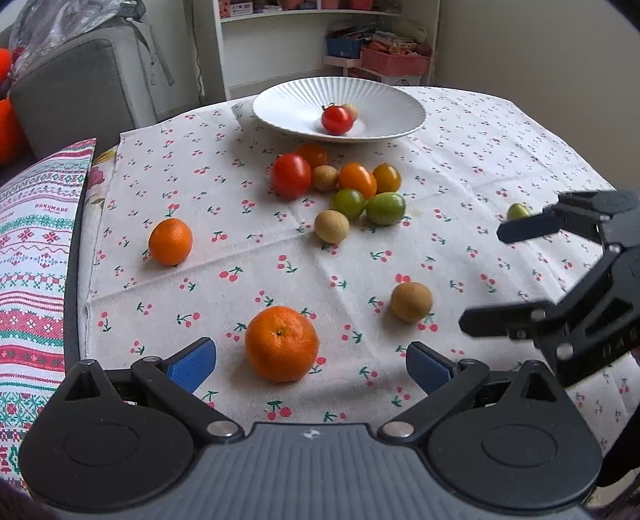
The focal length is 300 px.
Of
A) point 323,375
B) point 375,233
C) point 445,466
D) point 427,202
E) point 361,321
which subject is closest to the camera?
point 445,466

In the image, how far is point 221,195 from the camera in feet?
0.910

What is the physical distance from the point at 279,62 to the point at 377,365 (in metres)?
1.482

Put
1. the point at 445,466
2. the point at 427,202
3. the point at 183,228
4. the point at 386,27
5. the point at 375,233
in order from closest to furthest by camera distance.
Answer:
the point at 445,466, the point at 183,228, the point at 375,233, the point at 427,202, the point at 386,27

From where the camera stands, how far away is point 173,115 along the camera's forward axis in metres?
1.055

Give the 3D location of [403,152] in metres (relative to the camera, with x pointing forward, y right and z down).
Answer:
(0.320, 0.109, -0.144)

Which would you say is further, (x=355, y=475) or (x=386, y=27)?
(x=386, y=27)

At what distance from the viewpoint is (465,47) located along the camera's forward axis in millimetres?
911

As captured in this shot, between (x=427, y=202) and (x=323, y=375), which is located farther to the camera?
(x=427, y=202)

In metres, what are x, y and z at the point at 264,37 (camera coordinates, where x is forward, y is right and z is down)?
(1.032, -0.212, -1.083)

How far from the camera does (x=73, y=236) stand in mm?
232

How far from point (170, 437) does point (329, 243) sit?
7.92 inches

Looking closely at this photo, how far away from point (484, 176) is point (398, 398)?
28.6cm

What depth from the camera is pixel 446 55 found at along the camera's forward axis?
40.23 inches

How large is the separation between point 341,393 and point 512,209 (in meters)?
0.243

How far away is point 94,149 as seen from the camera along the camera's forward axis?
0.327m

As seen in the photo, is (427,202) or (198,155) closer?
(427,202)

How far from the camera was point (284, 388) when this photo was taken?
16.7 centimetres

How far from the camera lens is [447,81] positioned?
1120 mm

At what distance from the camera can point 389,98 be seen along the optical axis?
354 mm

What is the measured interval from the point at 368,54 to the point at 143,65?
0.951 meters

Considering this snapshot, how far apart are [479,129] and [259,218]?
0.395m

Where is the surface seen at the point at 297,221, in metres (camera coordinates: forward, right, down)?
(0.254, -0.011, -0.045)
